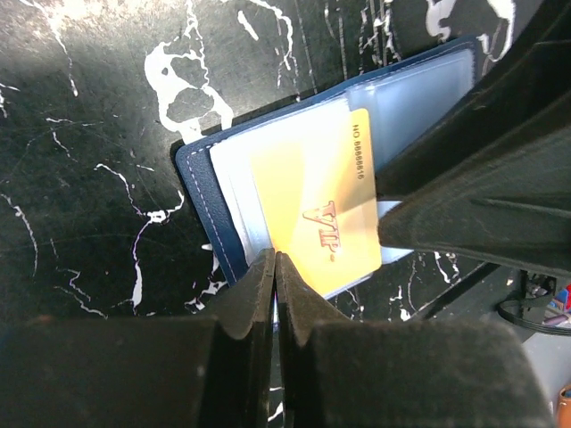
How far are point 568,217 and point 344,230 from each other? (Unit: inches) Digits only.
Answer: 3.2
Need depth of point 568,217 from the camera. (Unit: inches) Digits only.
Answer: 4.3
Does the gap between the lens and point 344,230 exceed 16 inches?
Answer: no
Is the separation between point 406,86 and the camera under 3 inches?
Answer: no
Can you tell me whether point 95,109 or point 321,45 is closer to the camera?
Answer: point 95,109
